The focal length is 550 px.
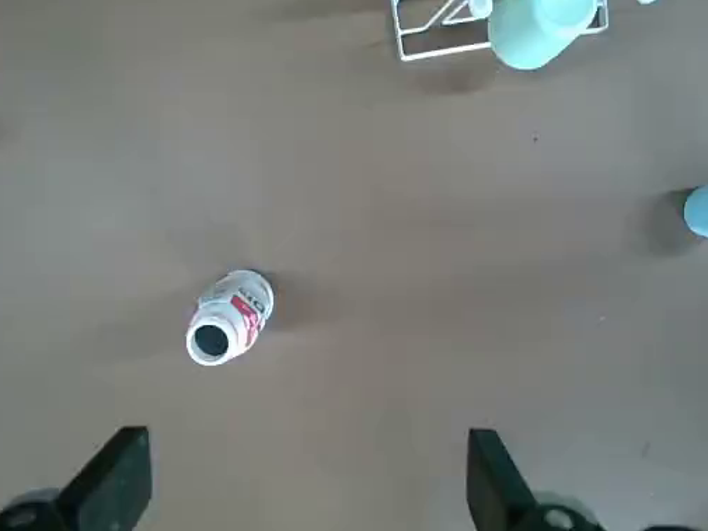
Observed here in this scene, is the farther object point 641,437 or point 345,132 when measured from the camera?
point 641,437

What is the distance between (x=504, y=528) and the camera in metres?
0.108

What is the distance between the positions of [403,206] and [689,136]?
1.103 feet

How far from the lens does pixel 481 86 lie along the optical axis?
59.9 centimetres

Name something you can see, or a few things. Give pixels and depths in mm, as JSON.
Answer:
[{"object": "bottle", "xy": [226, 317], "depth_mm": 433}]

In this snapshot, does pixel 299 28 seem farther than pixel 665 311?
No

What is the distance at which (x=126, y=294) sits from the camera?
601 millimetres

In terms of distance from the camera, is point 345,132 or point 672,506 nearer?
point 345,132

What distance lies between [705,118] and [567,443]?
1.339 ft

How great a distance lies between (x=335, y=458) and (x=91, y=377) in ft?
0.968

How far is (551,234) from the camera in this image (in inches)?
24.56

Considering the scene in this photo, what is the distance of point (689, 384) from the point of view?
0.657 m

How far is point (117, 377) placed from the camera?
0.611 m

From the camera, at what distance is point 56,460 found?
0.618m

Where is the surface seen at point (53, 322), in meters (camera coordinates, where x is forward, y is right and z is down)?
(0.599, -0.336, 0.064)

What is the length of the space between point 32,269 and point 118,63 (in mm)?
245

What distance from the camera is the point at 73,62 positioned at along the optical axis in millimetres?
567

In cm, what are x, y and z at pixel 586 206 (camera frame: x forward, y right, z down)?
(62.2, 26.4, -6.7)
